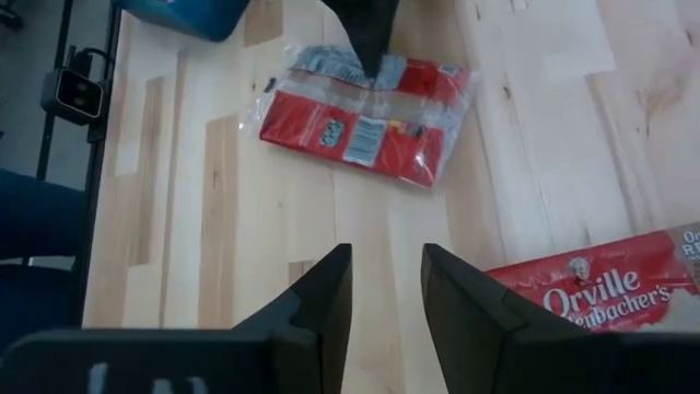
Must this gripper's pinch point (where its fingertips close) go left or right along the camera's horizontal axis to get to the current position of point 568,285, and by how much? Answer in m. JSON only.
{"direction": "right", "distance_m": 0.115}

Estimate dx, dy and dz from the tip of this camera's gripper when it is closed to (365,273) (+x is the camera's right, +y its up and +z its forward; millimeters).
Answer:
(-2, -35, 153)

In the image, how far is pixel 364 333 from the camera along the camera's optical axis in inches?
9.85

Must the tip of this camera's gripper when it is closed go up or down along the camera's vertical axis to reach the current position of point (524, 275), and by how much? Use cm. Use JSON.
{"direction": "down", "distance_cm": 2.7}

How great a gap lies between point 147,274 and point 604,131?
1.270ft

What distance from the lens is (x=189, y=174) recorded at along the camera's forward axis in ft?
1.113

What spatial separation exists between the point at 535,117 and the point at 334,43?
18.6 centimetres

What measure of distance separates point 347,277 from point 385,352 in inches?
7.06

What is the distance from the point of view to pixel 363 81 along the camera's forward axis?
292 mm

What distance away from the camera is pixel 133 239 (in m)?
0.337

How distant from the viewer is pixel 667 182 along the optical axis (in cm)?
22.1

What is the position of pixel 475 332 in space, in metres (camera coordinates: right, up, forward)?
(0.023, -0.025, 0.067)

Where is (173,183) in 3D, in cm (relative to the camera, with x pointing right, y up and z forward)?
(-17.6, 1.7, 34.3)

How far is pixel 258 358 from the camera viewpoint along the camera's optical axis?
1.35 inches

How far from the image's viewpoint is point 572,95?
25.4 centimetres

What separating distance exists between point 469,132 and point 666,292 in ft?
0.498

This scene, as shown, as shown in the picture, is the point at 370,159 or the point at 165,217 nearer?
the point at 370,159

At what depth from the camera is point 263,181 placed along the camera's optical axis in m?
0.312

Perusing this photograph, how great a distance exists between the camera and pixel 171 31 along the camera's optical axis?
398 millimetres

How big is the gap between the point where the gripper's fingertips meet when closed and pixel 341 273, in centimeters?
3.0

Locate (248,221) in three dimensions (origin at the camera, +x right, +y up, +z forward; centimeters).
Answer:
(-9.1, -1.8, 30.5)

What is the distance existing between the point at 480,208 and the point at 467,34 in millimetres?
147

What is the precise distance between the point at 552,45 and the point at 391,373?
26.8cm

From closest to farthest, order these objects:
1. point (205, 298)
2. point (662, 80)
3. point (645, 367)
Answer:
point (645, 367), point (662, 80), point (205, 298)

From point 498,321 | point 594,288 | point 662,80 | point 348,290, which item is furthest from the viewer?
point 662,80

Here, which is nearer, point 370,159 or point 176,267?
point 370,159

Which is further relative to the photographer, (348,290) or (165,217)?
(165,217)
